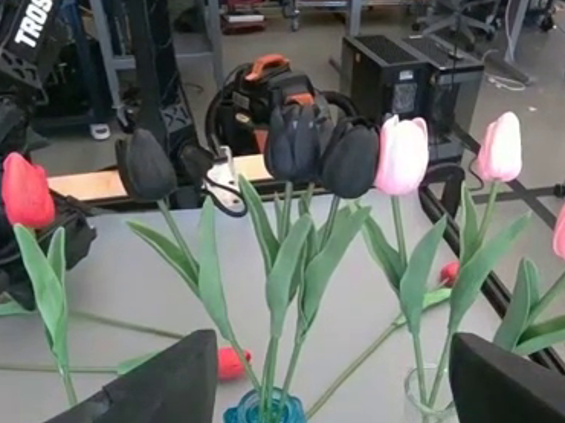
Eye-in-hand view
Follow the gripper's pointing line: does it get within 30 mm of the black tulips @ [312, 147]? Yes
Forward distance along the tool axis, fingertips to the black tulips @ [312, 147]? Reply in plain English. That'd be 192 mm.
